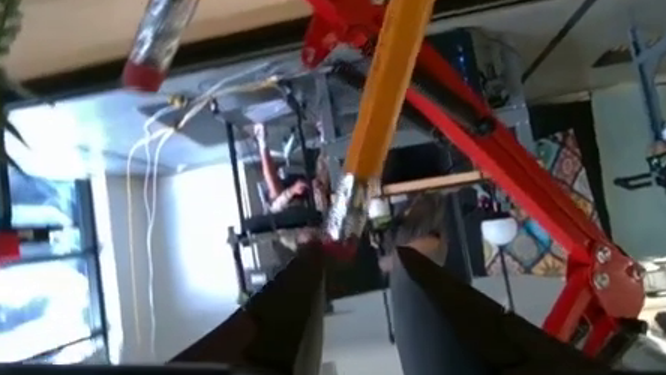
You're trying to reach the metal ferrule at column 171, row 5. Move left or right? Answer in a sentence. Compared with the jaws, the metal ferrule at column 171, row 5 is off to the left.
